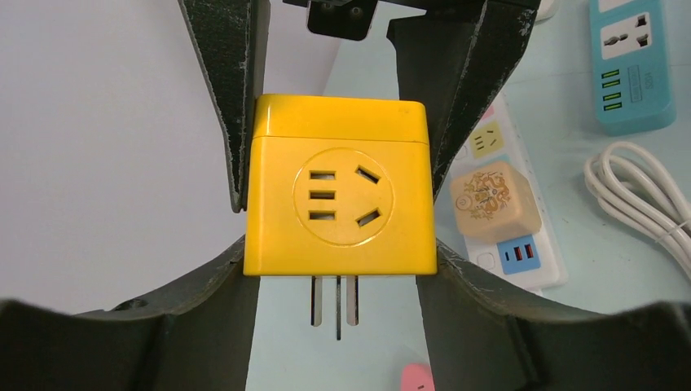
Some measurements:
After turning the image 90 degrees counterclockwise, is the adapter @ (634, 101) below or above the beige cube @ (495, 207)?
Above
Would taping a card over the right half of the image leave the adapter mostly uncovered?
No
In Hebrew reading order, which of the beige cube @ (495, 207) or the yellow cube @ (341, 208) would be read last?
The yellow cube
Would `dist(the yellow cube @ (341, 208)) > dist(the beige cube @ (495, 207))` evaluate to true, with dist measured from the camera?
No
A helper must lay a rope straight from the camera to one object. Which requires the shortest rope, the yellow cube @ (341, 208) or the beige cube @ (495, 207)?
The yellow cube
